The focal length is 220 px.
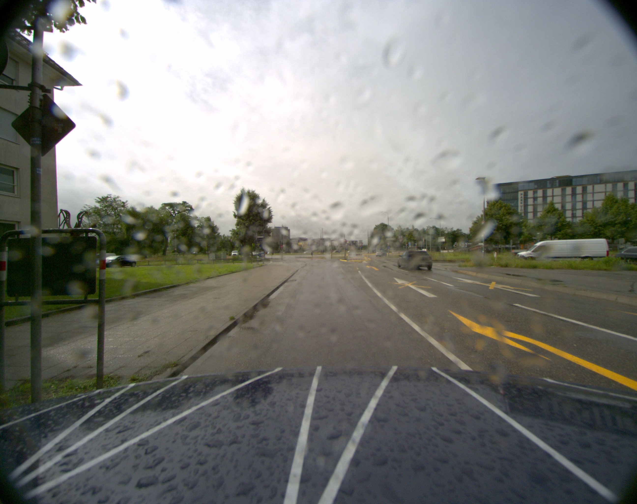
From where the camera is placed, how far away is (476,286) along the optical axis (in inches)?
373

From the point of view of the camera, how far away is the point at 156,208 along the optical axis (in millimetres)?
53155

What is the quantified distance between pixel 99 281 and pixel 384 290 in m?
8.63

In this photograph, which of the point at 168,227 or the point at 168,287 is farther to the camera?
the point at 168,227

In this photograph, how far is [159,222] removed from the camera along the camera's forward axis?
1688 inches

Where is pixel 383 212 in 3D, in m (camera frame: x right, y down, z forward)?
(14.37, -9.46, 50.90)

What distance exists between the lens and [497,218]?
51624 mm

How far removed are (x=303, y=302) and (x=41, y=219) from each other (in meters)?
15.7

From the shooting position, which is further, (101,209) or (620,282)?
(101,209)

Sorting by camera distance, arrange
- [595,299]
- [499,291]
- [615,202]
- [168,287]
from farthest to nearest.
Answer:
[615,202], [168,287], [499,291], [595,299]

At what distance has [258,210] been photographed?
36124 millimetres

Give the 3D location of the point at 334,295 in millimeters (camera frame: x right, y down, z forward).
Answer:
(582, 1613, 8887)

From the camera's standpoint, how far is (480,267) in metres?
17.8

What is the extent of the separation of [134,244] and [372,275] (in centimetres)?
4850

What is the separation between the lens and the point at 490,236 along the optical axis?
52.6 meters

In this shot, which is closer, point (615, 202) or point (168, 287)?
point (168, 287)

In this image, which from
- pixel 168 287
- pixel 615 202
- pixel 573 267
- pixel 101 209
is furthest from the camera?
pixel 615 202

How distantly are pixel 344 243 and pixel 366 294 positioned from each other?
27496 mm

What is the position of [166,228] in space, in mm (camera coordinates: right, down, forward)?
(-30631, -5196, 44676)

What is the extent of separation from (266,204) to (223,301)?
108 feet

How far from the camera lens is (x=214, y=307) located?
6600mm

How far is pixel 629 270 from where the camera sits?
14187 millimetres

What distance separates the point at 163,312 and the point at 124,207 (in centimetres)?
5605
